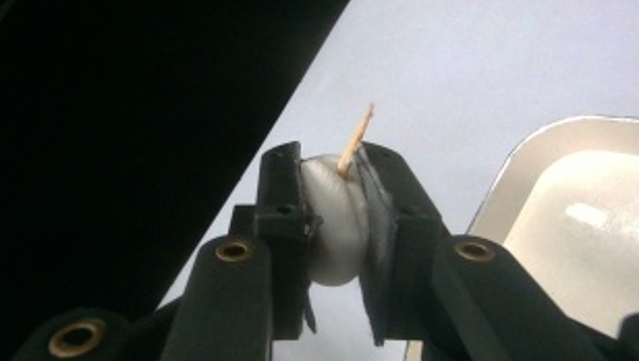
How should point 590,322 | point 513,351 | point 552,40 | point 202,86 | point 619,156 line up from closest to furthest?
point 513,351 < point 590,322 < point 619,156 < point 552,40 < point 202,86

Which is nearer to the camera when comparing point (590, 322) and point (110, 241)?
point (590, 322)

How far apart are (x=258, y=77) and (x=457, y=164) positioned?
800mm

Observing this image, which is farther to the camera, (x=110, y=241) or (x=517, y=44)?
(x=110, y=241)

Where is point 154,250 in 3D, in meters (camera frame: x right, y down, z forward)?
(-0.377, 0.159, 1.011)

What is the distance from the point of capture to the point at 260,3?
976mm

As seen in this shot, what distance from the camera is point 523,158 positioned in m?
0.225

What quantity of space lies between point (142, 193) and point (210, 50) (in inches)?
13.74

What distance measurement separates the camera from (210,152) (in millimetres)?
1008

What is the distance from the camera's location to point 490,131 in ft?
0.881

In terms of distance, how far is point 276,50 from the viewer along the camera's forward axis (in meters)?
1.011

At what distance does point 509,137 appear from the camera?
0.257m

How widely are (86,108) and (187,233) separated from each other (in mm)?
353

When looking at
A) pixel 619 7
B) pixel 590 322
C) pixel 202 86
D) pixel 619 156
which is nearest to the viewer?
pixel 590 322

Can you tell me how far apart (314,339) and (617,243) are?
17.1 cm

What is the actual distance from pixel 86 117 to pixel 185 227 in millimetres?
325

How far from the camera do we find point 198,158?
1.000 m

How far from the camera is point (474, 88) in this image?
296 millimetres

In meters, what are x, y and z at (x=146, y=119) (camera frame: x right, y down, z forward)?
(-0.372, -0.131, 0.936)

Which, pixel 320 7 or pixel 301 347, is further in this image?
pixel 320 7

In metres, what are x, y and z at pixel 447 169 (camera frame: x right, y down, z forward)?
(0.076, -0.007, 0.278)

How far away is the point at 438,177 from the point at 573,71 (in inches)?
3.56

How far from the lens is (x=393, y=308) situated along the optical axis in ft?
0.277
